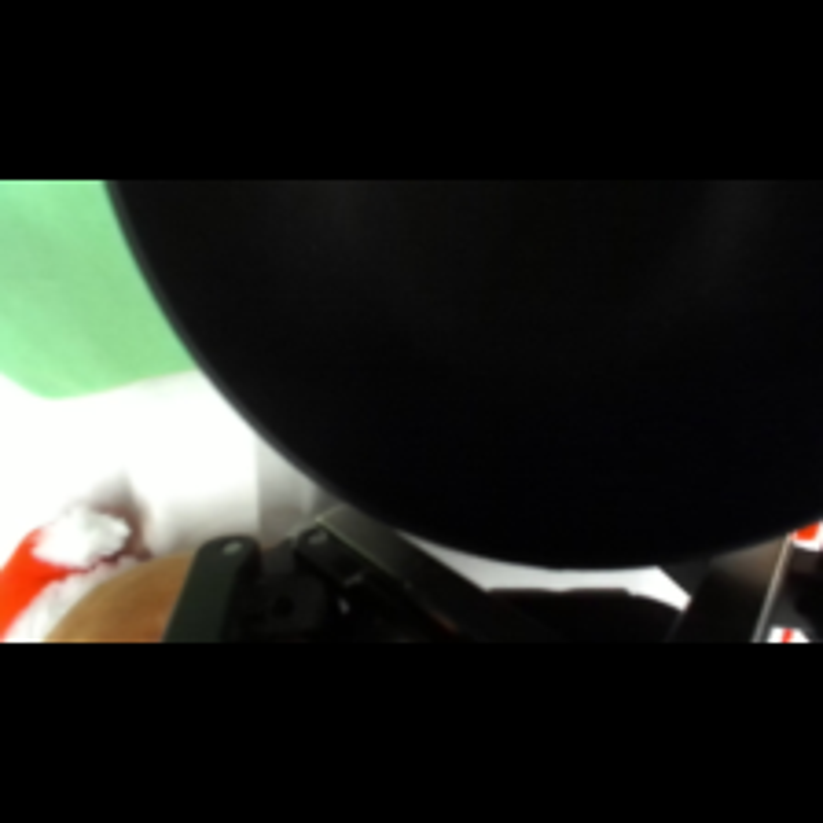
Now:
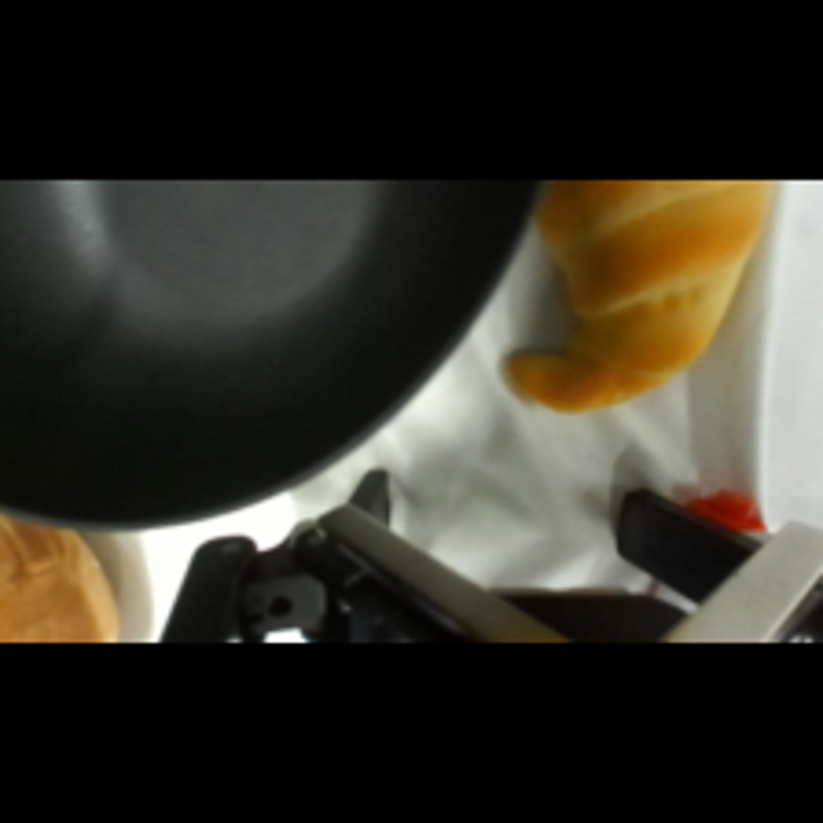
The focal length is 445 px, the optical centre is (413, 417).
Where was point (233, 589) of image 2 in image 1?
on the gripper
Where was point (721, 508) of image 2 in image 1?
out of view
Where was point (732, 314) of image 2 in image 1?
out of view
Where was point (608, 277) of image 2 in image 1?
out of view
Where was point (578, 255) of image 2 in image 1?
out of view
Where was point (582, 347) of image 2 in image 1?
out of view
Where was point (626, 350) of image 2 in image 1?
out of view
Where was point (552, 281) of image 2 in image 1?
out of view
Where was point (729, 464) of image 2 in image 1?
out of view
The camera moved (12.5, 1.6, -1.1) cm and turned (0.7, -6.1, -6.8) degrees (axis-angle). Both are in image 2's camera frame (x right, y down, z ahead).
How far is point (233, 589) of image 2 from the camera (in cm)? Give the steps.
Match in image 1: it moves with the camera, so can't triangulate
Estimated depth ≈ 8.6 cm
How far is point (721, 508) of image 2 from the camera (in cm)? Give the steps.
Match in image 1: out of view, so can't triangulate
Estimated depth ≈ 14.0 cm
